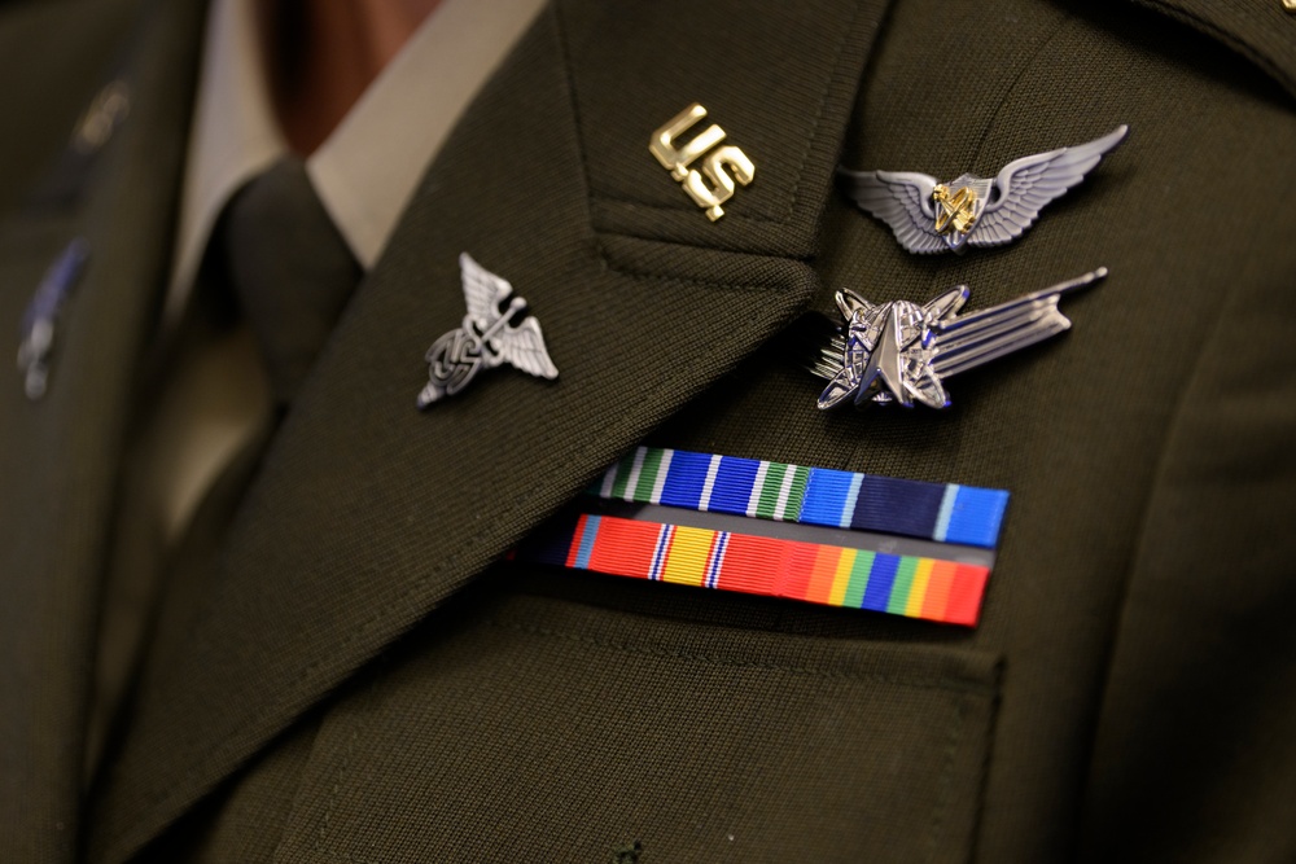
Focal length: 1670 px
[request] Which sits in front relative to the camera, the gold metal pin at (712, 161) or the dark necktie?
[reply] The gold metal pin
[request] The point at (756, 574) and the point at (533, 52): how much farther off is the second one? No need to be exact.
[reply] 5 cm
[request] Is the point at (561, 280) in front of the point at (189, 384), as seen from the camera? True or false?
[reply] True
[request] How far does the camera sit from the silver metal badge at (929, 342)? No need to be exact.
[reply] 28 cm
